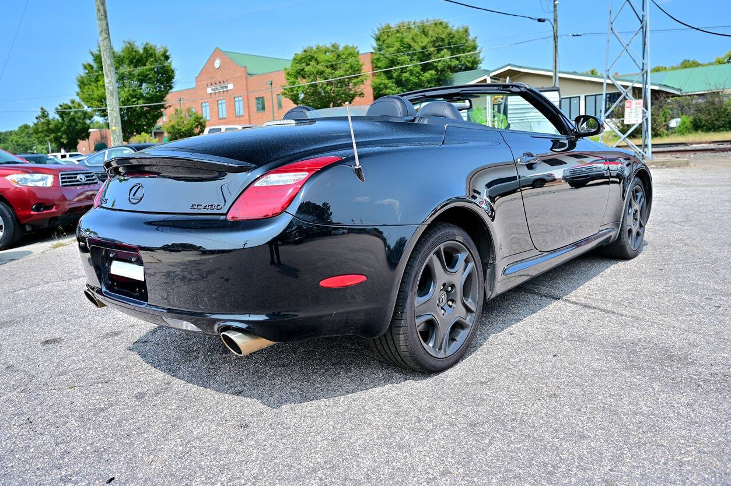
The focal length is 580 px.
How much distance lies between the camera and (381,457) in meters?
2.08

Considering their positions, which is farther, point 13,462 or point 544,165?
point 544,165

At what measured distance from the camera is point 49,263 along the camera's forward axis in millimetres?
5989

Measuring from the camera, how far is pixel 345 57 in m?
48.9

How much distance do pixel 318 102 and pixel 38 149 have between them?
4186 centimetres

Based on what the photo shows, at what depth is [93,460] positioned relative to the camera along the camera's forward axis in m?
2.13

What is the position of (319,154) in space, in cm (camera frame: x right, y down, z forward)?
(-19, -37, 238)

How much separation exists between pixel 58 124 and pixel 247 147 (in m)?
60.4

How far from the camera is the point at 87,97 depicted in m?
47.9

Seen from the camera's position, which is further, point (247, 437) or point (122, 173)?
point (122, 173)

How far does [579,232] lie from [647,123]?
15233 mm

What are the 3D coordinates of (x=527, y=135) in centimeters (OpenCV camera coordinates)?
(100, -66, 354)

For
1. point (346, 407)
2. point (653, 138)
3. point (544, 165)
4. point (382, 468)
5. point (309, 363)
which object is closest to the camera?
point (382, 468)

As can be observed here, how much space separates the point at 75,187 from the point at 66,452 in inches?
247

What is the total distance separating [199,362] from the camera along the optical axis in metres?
3.02

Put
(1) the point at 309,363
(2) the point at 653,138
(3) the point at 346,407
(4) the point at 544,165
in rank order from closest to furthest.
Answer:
(3) the point at 346,407 < (1) the point at 309,363 < (4) the point at 544,165 < (2) the point at 653,138

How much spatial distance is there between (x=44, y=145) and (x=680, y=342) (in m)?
73.6

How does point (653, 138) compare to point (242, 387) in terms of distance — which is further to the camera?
point (653, 138)

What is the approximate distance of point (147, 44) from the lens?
151ft

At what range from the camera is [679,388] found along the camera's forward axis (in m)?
2.52

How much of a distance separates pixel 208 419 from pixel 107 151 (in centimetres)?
1083

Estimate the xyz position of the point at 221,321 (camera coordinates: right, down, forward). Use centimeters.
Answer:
(-57, 31, 228)

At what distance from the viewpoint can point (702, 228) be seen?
20.4ft
